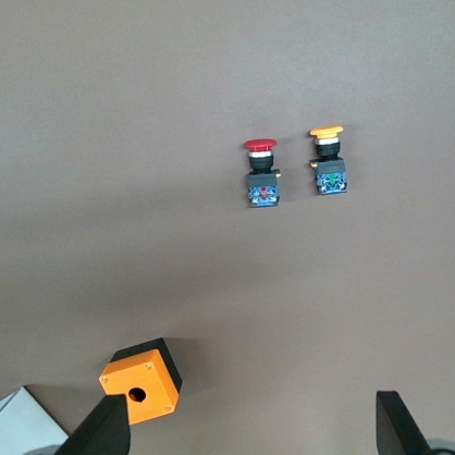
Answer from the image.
Along the viewing direction, how far away is the red cap at pixel (x=257, y=146)?
48.0 cm

Is the yellow-capped button at pixel (x=322, y=133) less than 20 cm away from the gripper tips or not? Return a boolean.
false

In its own camera frame, must the tool tip rise or drop to point straight at the red cap at pixel (x=257, y=146)?
up

